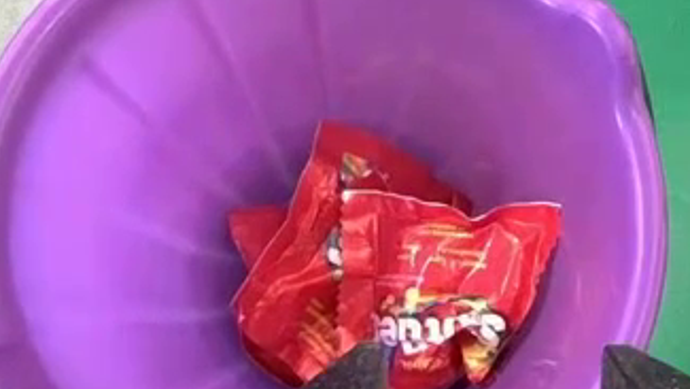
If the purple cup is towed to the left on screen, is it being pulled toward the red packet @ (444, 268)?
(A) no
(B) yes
A

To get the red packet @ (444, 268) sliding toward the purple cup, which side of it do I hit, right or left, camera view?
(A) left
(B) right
B

